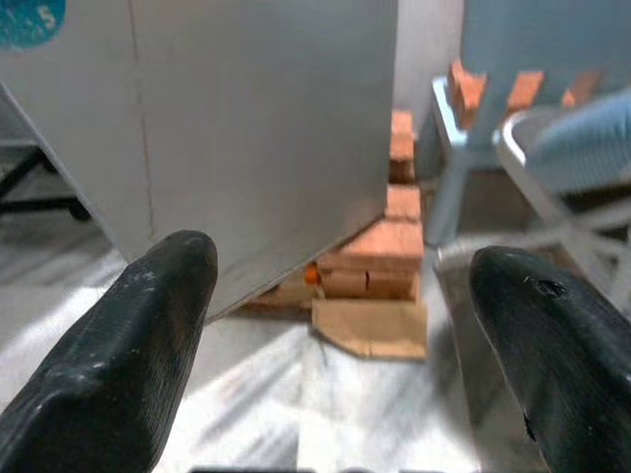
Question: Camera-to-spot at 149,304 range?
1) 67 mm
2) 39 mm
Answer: 1

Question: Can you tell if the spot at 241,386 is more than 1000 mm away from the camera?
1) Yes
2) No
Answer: 2

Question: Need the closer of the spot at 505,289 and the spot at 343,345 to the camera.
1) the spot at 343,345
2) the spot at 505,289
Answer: 2

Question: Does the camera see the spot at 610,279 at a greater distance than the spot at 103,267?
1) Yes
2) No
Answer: 2

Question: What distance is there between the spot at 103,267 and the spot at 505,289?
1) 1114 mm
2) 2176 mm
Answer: 1

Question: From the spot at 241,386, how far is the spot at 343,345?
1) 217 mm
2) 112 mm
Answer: 1

